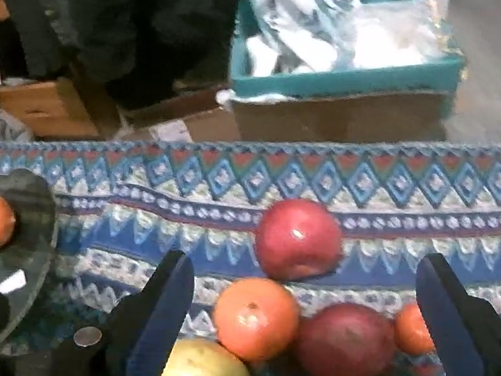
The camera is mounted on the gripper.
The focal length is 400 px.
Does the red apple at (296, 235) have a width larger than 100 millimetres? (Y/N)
N
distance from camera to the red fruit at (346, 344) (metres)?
I'd estimate 0.249 metres.
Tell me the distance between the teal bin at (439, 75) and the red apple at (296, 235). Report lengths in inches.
About 14.9 inches, straight-line.
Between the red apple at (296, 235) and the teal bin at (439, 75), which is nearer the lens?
Looks like the red apple.
